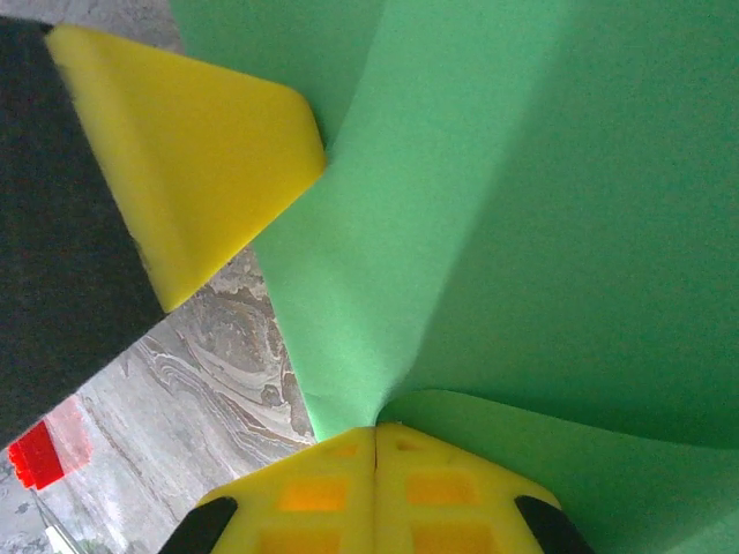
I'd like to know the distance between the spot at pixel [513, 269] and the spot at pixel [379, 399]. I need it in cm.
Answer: The distance from the spot at pixel [513, 269] to the spot at pixel [379, 399] is 4.3 cm.
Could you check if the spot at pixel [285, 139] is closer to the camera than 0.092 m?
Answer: Yes
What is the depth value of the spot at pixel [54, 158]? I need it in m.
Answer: Relative to the camera, the spot at pixel [54, 158] sits at a depth of 0.051 m.
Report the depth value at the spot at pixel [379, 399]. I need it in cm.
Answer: The camera is separated from the spot at pixel [379, 399] by 9.5 cm.
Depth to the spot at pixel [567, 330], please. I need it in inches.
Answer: The distance between the lens and the spot at pixel [567, 330] is 2.5 in.
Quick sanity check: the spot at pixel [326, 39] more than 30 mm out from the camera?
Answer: Yes
